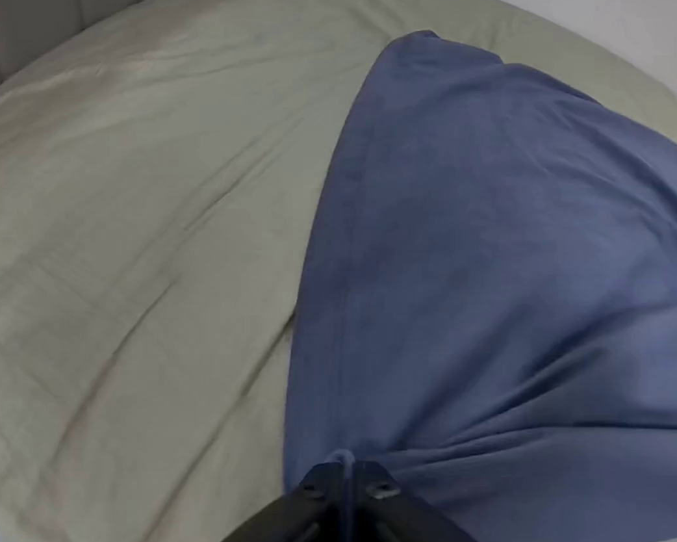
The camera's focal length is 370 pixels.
[INFO] point 498,143 observed depth (centimeters): 24.3
[INFO] which farther point 542,73 vs point 302,139: point 542,73
[INFO] point 183,49 / point 302,139 distance (centimeters): 21.1
[INFO] distance from camera to point 183,49 (centimeters): 31.0
[INFO] point 528,49 depth (from camera) (centimeters): 46.1
[INFO] point 111,73 distance to camera (centimeters): 27.9
[INFO] point 158,69 camera depth (centimeters): 28.0
[INFO] estimated 3D distance, point 158,69 to point 111,73 (centimeters): 5.3
